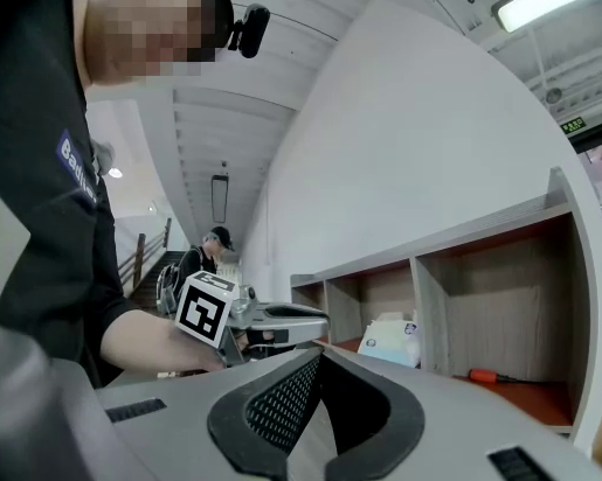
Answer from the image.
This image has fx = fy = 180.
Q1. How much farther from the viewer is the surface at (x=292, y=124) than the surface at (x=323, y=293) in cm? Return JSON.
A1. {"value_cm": 72.7}

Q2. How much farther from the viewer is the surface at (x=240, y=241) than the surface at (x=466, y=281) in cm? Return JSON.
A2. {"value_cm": 361.8}

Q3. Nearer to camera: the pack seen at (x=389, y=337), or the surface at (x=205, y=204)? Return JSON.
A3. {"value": "pack seen at (x=389, y=337)"}

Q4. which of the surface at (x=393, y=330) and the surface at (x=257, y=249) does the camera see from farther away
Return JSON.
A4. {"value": "surface at (x=257, y=249)"}

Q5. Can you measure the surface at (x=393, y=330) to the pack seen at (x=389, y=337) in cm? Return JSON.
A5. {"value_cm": 1.6}

